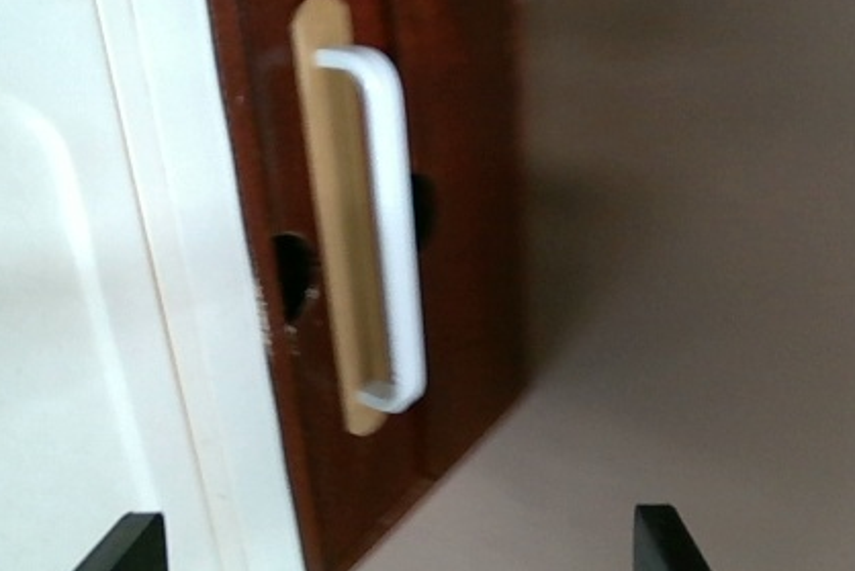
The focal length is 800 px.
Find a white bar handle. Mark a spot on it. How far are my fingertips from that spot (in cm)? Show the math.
Where the fingertips would meet: pixel (395, 483), depth ≈ 16.3 cm
White bar handle: pixel (383, 228), depth ≈ 33.0 cm
Forward = object depth - fingertip depth = 33.0 - 16.3 = 16.7 cm
Right of the fingertips ≈ -1.7 cm
Down from the fingertips ≈ -5.3 cm
Straight-line distance = √(forward² + right² + down²) = √(16.7² + (-1.7)² + (-5.3)²) = 17.6 cm
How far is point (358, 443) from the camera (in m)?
0.390
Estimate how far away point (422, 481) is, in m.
0.443
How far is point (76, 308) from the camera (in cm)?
25.8
